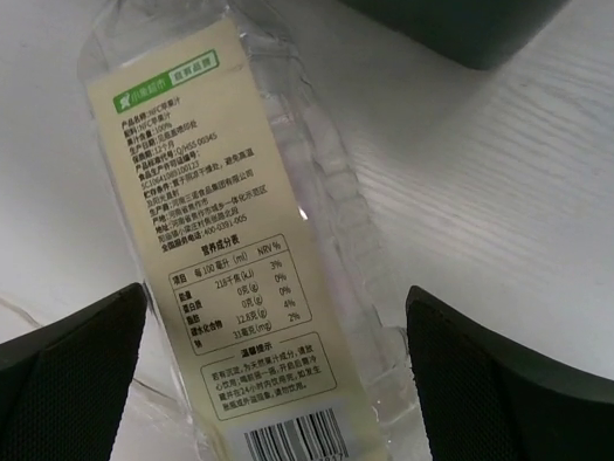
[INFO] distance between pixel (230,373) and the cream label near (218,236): 3.9 centimetres
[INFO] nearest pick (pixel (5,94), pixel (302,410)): pixel (302,410)
